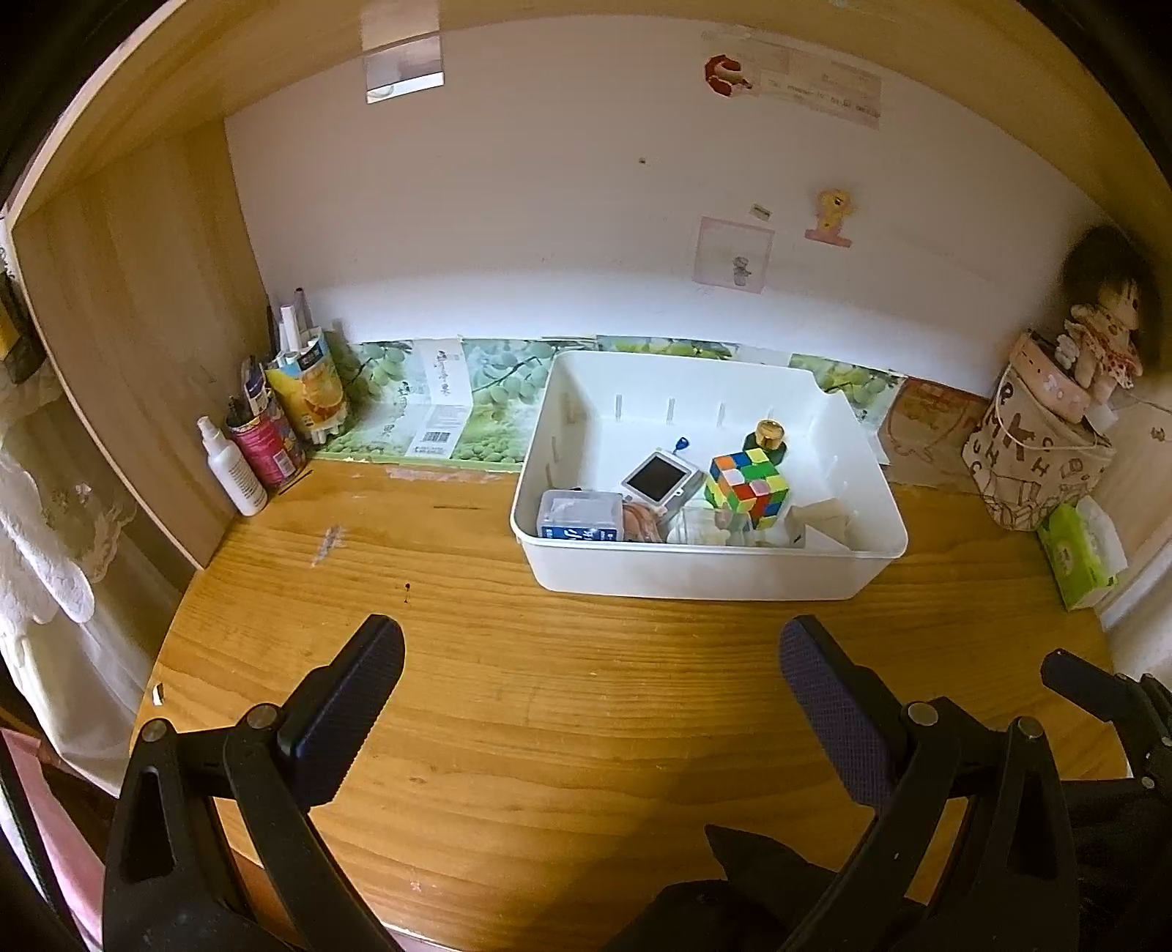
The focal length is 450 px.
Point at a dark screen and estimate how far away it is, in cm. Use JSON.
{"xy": [657, 477], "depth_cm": 42.2}
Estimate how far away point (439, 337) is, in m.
0.477
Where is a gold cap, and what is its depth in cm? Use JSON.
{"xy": [765, 441], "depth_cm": 44.2}
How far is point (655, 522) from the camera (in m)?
0.387
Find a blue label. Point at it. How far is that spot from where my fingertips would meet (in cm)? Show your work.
Where the fingertips would meet: pixel (586, 607), depth ≈ 13.1 cm
Blue label: pixel (579, 534), depth ≈ 31.3 cm
Forward = object depth - fingertip depth = 31.3 - 13.1 = 18.2 cm
Right of the fingertips ≈ -0.5 cm
Down from the fingertips ≈ -0.4 cm
Distance = sqrt(forward^2 + right^2 + down^2) = sqrt(18.2^2 + (-0.5)^2 + (-0.4)^2) = 18.2 cm
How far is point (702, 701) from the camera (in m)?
0.306
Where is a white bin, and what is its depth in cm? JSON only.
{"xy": [703, 568], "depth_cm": 31.8}
